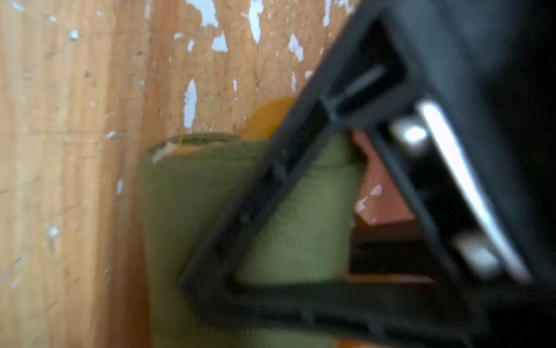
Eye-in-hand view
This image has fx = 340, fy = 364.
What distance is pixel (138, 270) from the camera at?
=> 10.5 centimetres
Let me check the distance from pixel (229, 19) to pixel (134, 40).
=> 3.6 centimetres
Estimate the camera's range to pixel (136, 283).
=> 10.5 centimetres
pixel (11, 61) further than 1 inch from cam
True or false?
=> true
